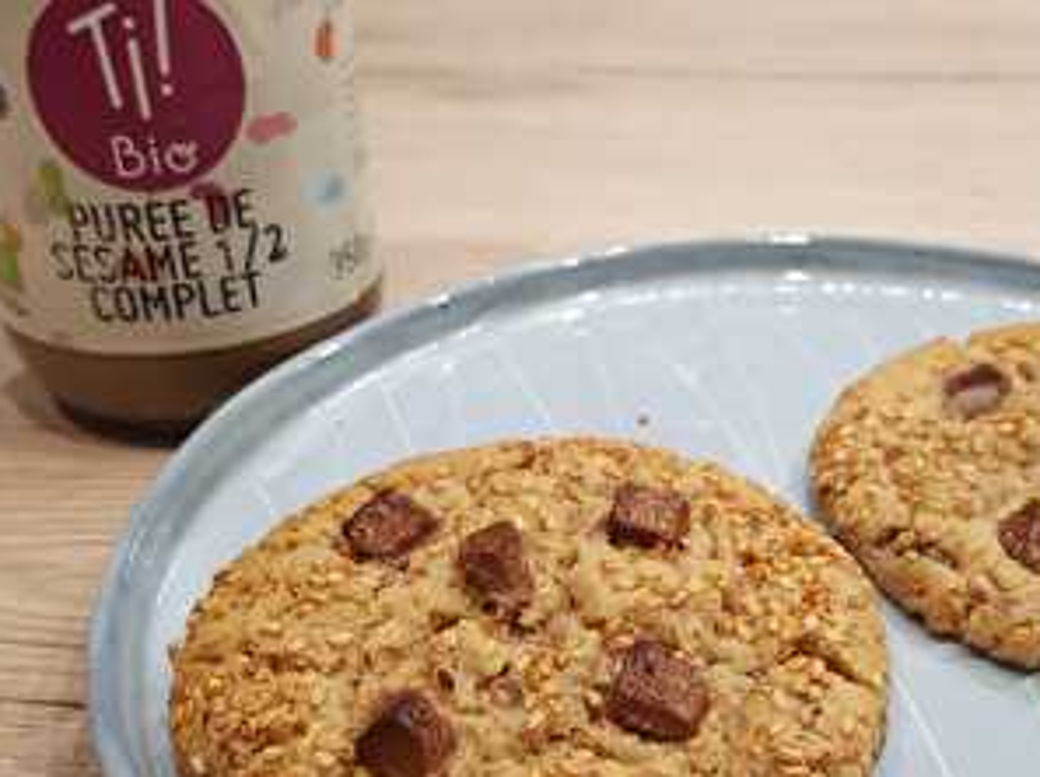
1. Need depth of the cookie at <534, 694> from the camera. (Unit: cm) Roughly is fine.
32 cm
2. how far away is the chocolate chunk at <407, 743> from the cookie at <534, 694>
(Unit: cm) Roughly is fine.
2 cm
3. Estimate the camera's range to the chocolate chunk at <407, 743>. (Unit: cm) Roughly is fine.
31 cm
